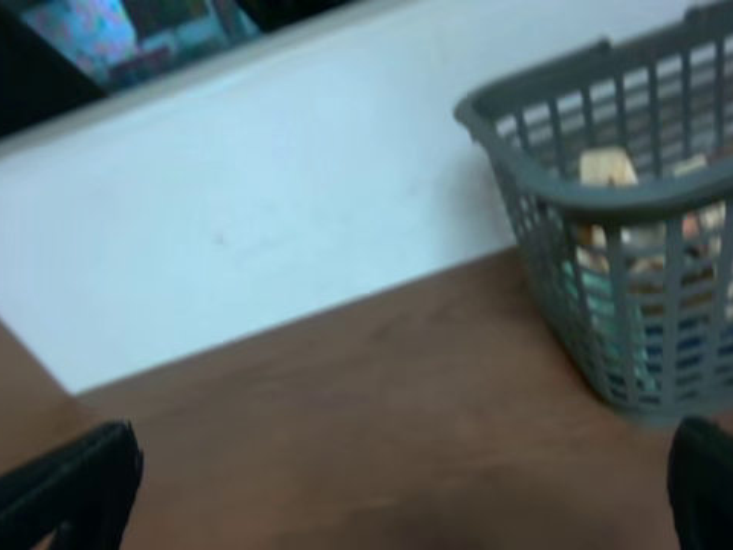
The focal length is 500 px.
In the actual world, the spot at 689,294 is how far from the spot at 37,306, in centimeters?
My estimate is 80.2 centimeters.
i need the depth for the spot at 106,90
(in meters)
It's about 0.638 meters away.
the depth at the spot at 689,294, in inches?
It's about 13.0 inches away.
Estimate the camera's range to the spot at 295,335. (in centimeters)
Approximately 74.5 centimeters.
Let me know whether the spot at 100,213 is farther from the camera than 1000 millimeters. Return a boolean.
false
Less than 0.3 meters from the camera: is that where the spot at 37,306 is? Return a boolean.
false
